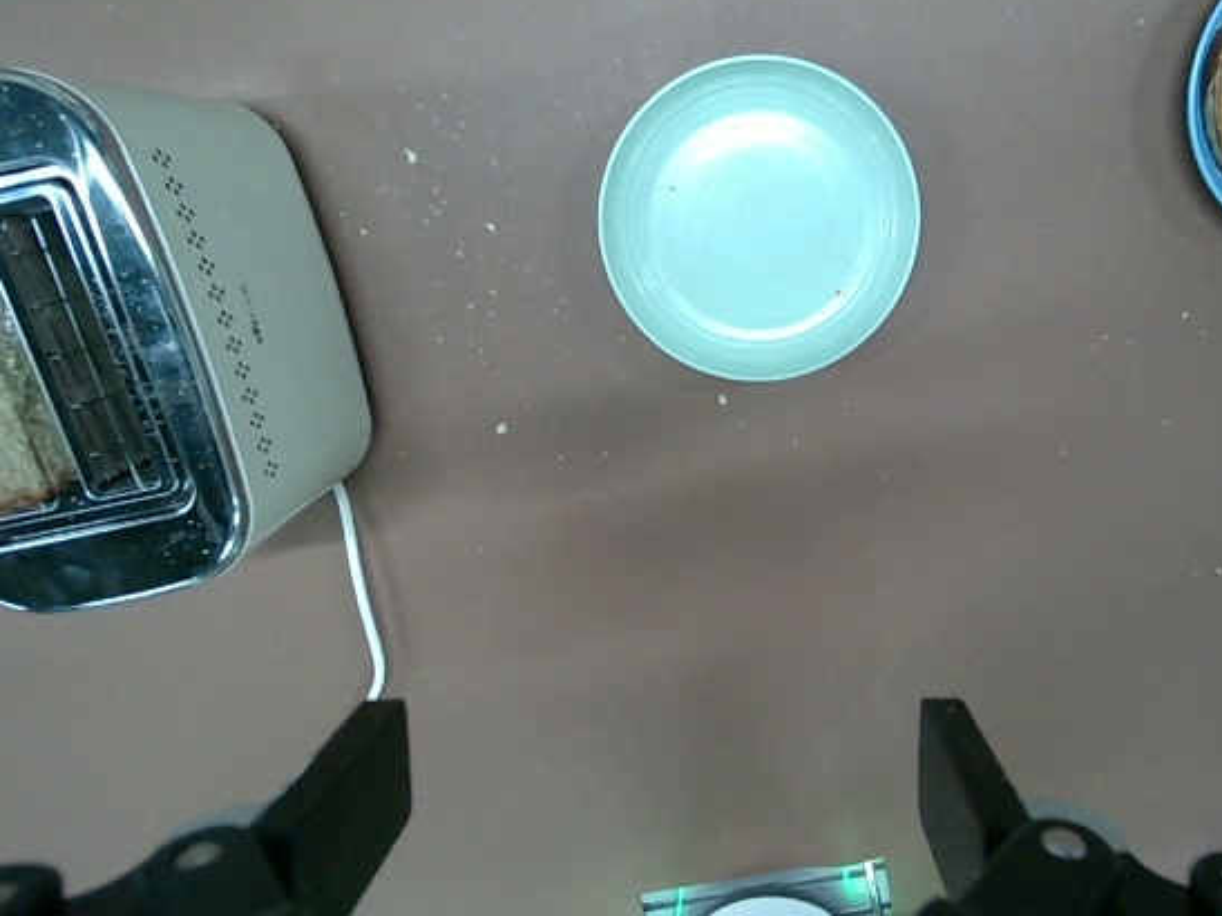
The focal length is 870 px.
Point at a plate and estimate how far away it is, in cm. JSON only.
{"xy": [762, 188], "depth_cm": 54.6}
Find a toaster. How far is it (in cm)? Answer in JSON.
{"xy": [186, 358], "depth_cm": 39.6}
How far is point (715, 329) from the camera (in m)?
0.566
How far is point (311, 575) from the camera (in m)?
0.614
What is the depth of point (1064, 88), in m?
0.537
